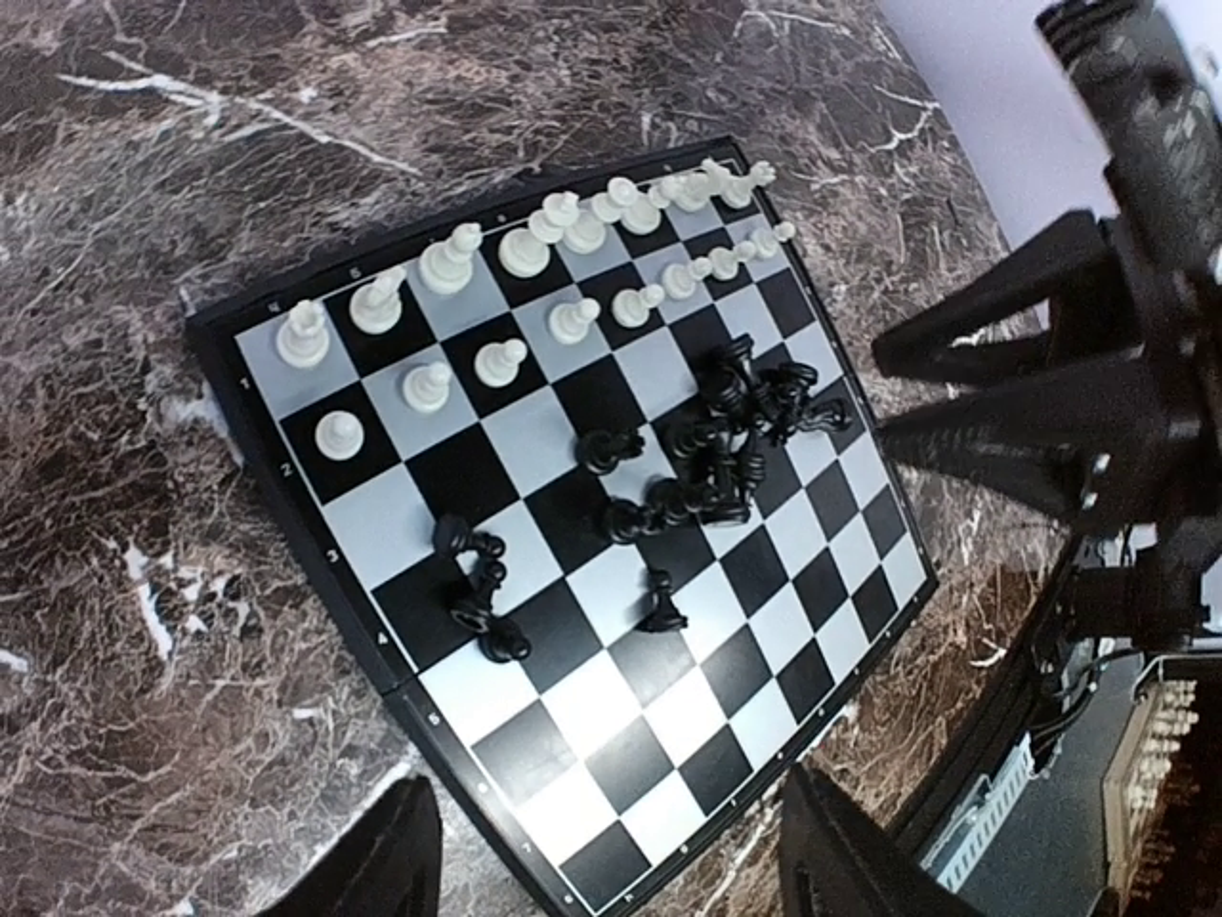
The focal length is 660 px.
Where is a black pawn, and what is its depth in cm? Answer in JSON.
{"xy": [600, 449], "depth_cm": 24.0}
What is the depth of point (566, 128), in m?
0.29
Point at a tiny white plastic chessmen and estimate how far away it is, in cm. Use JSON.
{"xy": [426, 383], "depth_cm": 20.7}
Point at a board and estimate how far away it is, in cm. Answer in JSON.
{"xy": [600, 755], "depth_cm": 23.3}
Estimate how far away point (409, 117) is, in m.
0.25
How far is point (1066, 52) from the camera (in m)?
0.08
